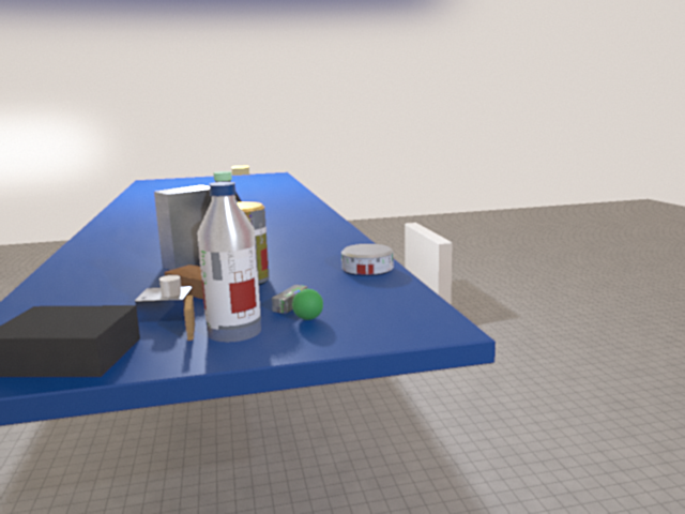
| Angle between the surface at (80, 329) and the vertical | 90 deg |
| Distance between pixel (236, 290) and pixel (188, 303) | 7.1 centimetres |
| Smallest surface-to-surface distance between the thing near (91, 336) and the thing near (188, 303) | 5.6 centimetres |
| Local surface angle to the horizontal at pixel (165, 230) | 90 deg |
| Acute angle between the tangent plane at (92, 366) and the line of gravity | 0 deg |
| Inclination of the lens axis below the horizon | 14 deg |
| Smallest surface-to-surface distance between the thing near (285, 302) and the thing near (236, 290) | 4.5 centimetres |
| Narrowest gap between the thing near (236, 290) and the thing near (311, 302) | 4.4 centimetres |
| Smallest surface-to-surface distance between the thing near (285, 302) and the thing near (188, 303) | 10.2 centimetres |
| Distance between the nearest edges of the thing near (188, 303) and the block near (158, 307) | 2.1 centimetres |
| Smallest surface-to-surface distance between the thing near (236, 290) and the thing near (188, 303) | 1.5 centimetres |
